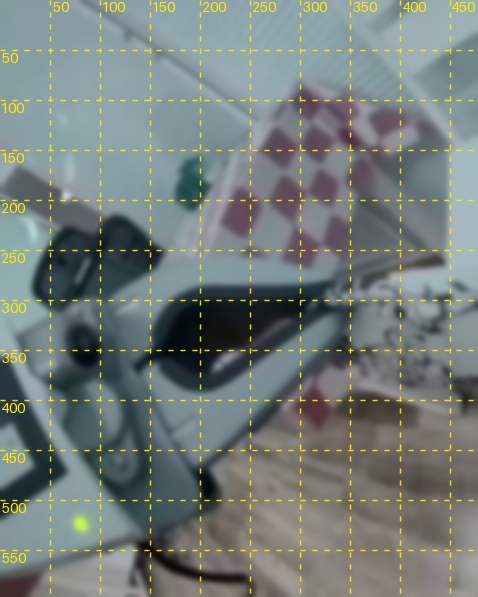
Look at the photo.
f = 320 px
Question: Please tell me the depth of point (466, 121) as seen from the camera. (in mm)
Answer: Around 558 mm.

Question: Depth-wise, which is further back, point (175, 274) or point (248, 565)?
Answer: Point (248, 565) is more distant.

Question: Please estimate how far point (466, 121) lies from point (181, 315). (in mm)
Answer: My estimate is 790 mm.

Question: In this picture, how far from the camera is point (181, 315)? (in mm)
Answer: It's 172 mm away.

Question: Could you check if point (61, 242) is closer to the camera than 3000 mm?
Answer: yes

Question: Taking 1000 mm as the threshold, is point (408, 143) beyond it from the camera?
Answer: no

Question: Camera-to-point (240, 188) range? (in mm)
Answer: About 540 mm from the camera.

